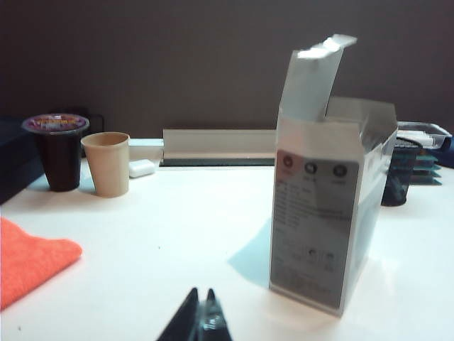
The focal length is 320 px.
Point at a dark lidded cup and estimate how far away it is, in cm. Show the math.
Pixel: (56, 150)
Opposite edges: (56, 114), (56, 191)
Apparent size = 191 - 114 = 77 px
Physical size ≈ 13.1 cm
Depth = focal length · physical size / apparent size = 320 · 13.1 / 77 = 54.4 cm
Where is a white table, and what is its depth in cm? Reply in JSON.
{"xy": [198, 226], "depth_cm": 46.1}
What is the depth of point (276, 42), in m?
0.698
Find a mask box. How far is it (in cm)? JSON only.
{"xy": [333, 205], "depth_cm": 28.0}
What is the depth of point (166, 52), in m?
0.691
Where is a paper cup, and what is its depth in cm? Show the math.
Pixel: (106, 163)
Opposite edges: (105, 132), (105, 197)
Apparent size = 197 - 132 = 65 px
Physical size ≈ 11.1 cm
Depth = focal length · physical size / apparent size = 320 · 11.1 / 65 = 54.6 cm
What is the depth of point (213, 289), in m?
0.348
